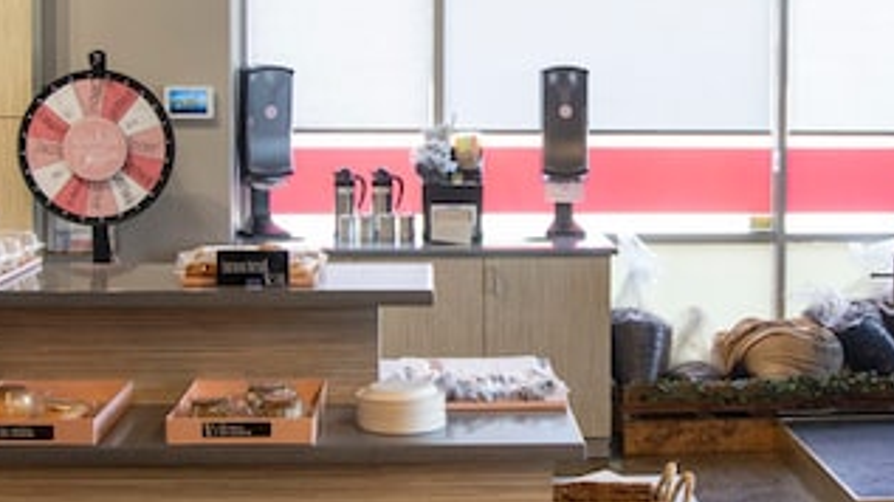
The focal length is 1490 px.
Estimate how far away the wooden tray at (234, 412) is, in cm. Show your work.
Edges: (169, 412), (322, 412)
True size ~ 26.4 cm
Size in the image = 322 - 169 = 153 px
Depth = focal length * true size / size in the image = 1490 * 26.4 / 153 = 257.1 cm
